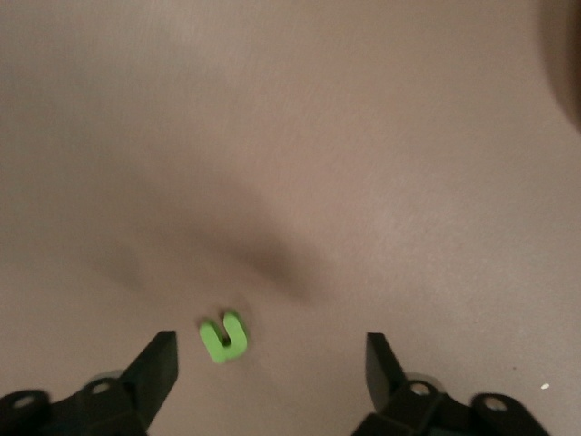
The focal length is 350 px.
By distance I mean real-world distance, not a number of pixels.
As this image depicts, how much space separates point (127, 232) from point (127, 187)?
2.5 cm

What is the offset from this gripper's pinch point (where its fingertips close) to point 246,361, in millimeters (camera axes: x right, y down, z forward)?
(-17, 20, 41)

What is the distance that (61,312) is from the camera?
194 millimetres

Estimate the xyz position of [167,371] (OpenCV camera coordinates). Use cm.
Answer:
(-5.0, 6.0, 14.0)

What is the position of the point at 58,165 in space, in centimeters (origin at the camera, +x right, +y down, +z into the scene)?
(-12.2, -2.9, 18.2)

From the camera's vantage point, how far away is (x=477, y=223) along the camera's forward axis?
19.9cm

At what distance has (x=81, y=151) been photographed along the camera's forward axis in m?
0.18

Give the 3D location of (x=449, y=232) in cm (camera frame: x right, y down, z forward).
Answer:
(8.9, 0.6, 19.9)

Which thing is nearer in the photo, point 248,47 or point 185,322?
point 248,47

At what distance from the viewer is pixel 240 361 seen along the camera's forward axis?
205mm

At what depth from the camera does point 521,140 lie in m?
0.19

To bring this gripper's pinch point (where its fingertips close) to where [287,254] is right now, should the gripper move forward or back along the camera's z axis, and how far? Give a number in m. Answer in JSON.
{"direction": "forward", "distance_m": 0.032}

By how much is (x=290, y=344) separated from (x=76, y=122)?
16.6 centimetres

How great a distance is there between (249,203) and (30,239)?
0.390 feet

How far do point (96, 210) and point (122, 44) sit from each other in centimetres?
8.5

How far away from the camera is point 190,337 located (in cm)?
20.0

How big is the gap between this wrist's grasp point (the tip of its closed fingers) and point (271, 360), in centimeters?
4.6

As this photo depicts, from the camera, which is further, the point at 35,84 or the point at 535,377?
the point at 535,377

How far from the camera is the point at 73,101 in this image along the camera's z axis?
0.580 ft

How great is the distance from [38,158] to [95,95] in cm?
4.5

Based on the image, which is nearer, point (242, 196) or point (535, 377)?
point (242, 196)

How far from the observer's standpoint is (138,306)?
0.20 metres

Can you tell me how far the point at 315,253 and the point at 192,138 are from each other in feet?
0.30

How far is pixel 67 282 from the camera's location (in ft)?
0.63

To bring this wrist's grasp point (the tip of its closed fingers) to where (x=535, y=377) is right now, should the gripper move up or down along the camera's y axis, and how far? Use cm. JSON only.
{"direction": "down", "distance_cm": 3.5}
